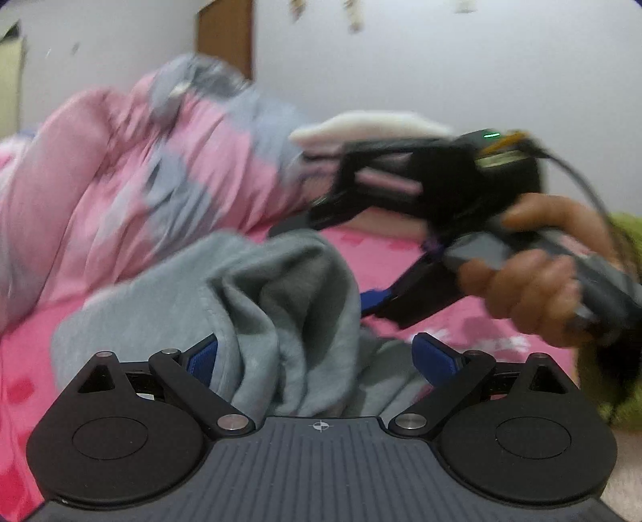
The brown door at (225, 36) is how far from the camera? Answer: approximately 71.0 inches
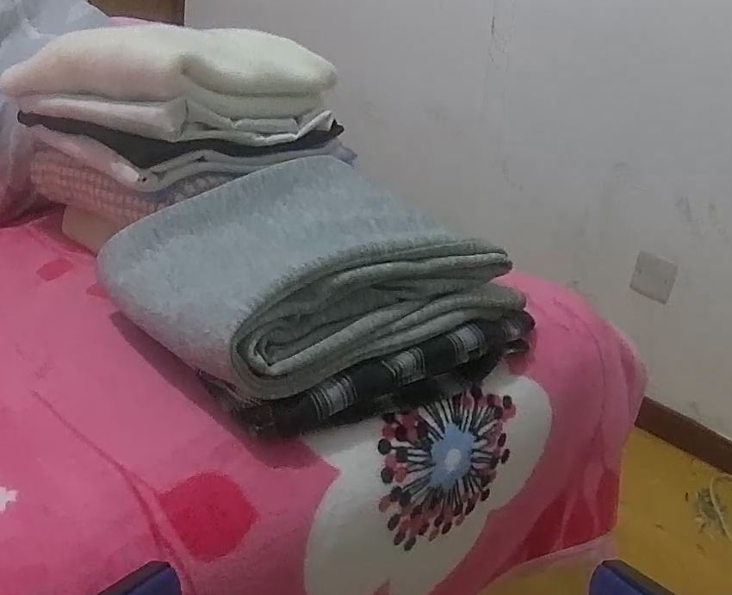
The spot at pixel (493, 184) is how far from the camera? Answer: approximately 56.2 inches
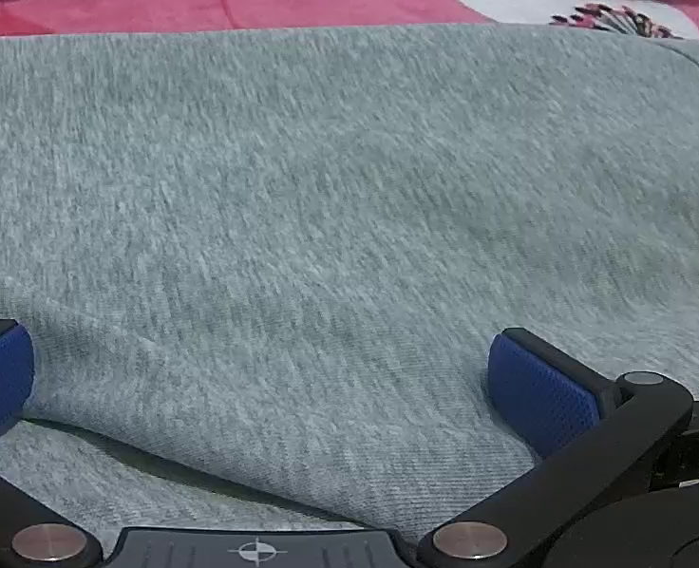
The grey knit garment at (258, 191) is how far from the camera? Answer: approximately 8.2 inches
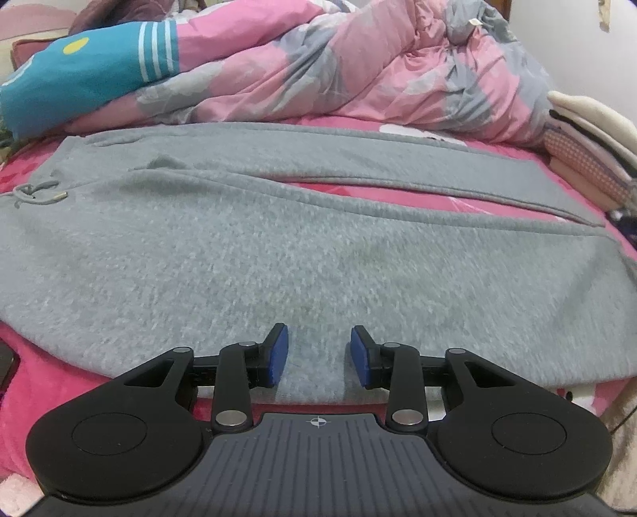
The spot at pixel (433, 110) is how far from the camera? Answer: approximately 20.7 inches
